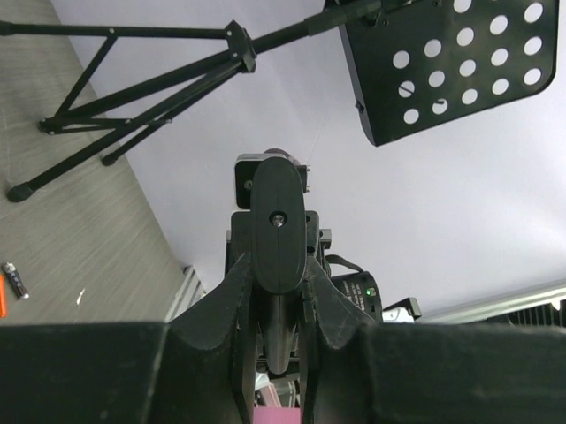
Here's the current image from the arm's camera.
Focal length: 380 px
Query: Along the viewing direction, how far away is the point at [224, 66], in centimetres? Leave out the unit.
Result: 45.4
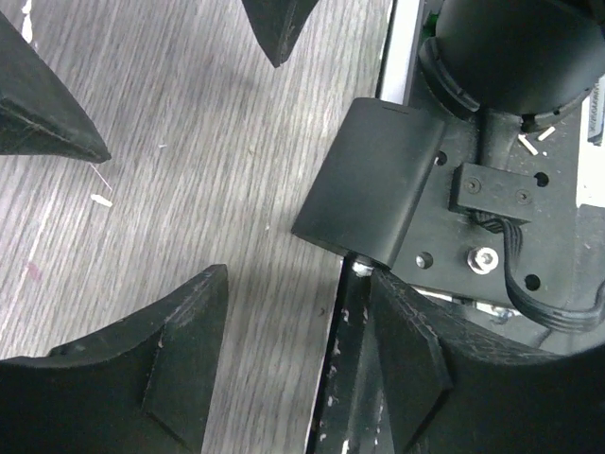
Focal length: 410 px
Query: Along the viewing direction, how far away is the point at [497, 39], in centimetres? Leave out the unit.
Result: 12.8
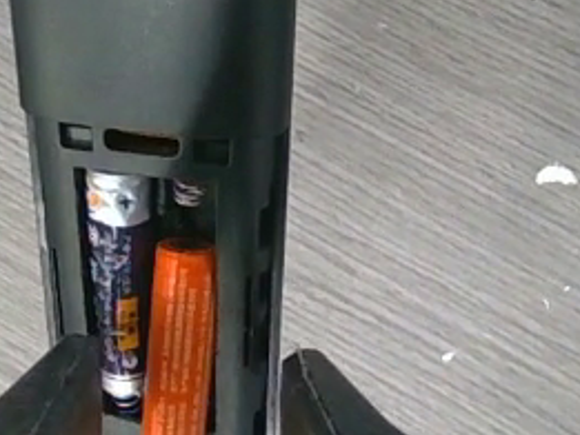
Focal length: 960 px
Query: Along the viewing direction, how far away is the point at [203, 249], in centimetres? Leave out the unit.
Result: 14.1
